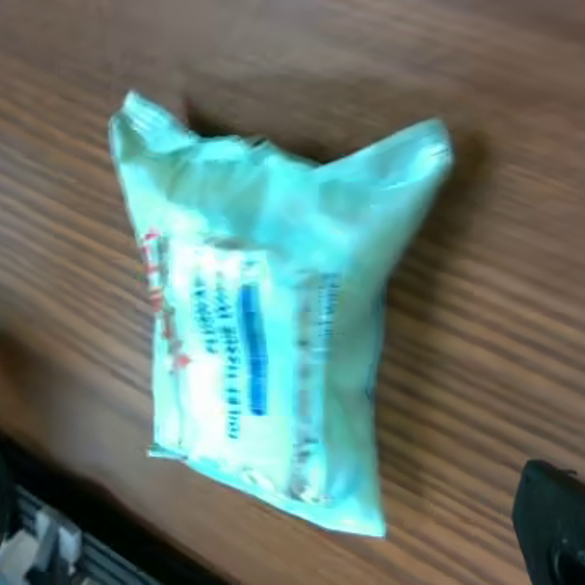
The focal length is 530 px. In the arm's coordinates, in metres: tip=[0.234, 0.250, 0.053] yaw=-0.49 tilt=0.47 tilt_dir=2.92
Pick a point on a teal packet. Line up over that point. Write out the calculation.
Teal packet: pixel (275, 233)
Where the gripper would land: (320, 385)
Gap right in the picture ≈ -0.015 m
Gap up in the picture ≈ 0.032 m
Picture right, in the arm's axes = (cos(yaw), sin(yaw)) = (cos(-0.49), sin(-0.49)) = (0.882, -0.471)
Picture up, in the arm's axes = (-sin(yaw), cos(yaw)) = (0.471, 0.882)
Move = gap right · picture right + gap up · picture up = -0.015 · (0.882, -0.471) + 0.032 · (0.471, 0.882) = (0.002, 0.035) m
Target = tip + move = (0.234, 0.250) + (0.002, 0.035) = (0.236, 0.285) m
Length of the move = √(0.002² + 0.035²) = 0.035 m
Lined up already (within 0.02 m)? 0.035 ≥ 0.02, so no
